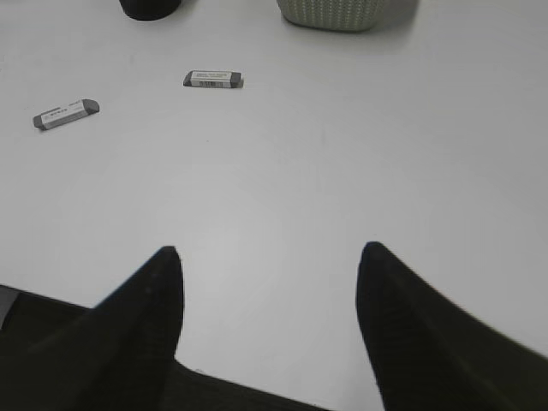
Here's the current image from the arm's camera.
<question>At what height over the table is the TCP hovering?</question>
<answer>22 centimeters</answer>
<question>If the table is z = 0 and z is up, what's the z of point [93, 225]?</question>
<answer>0 centimeters</answer>
